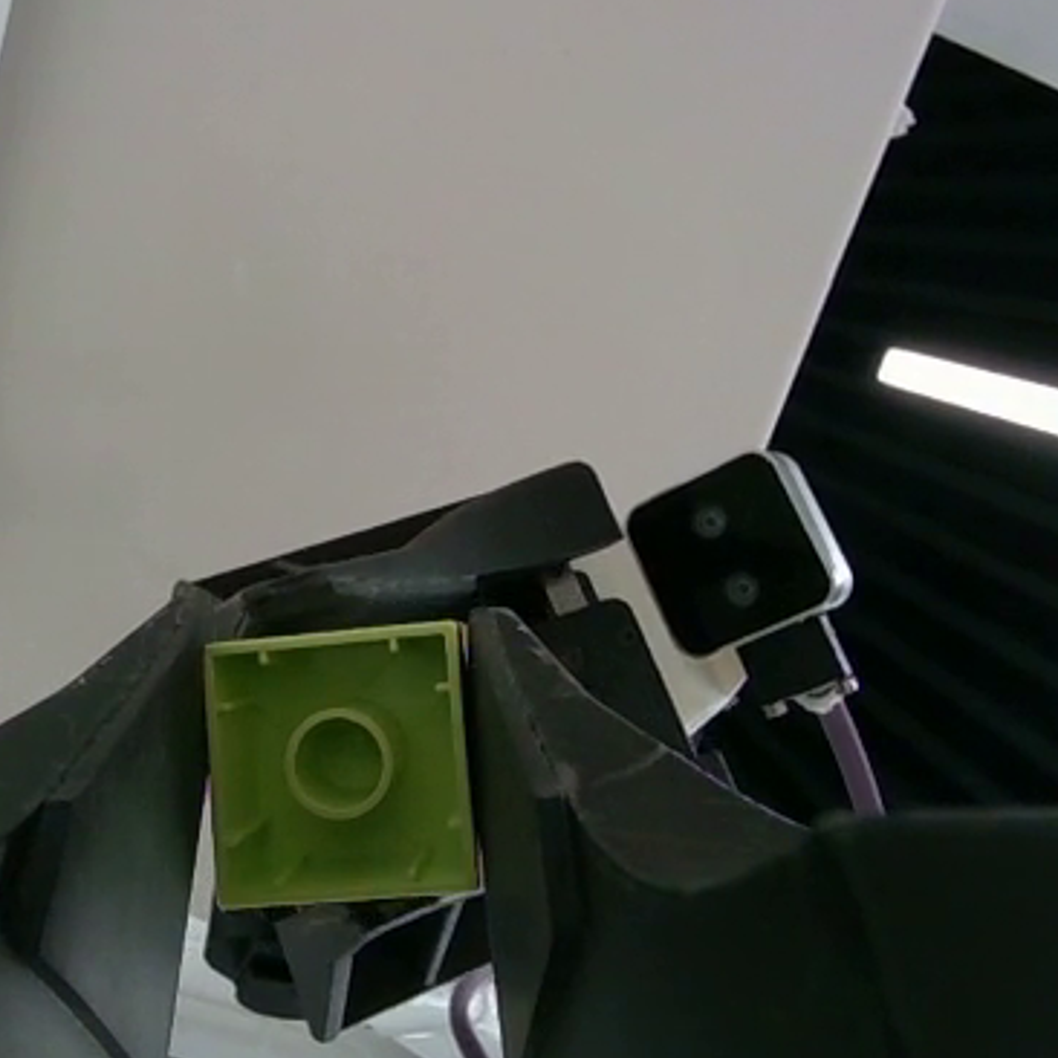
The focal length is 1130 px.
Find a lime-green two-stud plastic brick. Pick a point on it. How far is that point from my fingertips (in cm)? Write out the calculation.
Where the fingertips would meet: at (357, 625), depth ≈ 14.9 cm
Lime-green two-stud plastic brick: at (342, 802), depth ≈ 13.2 cm
Ahead = object depth - fingertip depth = 13.2 - 14.9 = -1.7 cm
Right of the fingertips ≈ -0.1 cm
Down from the fingertips ≈ 1.9 cm
Distance = √(ahead² + right² + down²) = √((-1.7)² + (-0.1)² + 1.9²) = 2.6 cm
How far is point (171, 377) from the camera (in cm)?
70.3
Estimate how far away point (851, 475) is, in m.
3.191
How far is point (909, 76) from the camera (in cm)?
72.0
